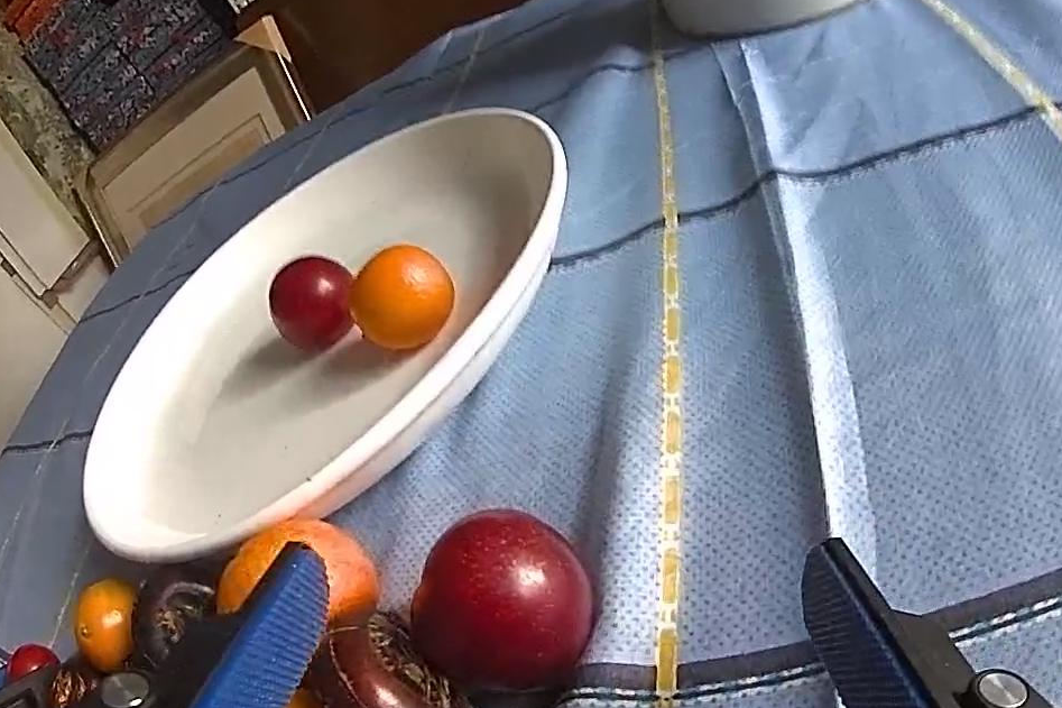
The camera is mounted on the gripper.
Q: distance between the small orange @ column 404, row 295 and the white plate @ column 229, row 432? roughly 11.8 cm
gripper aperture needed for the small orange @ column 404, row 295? roughly 3.5 cm
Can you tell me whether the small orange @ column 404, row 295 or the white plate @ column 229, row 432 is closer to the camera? the small orange
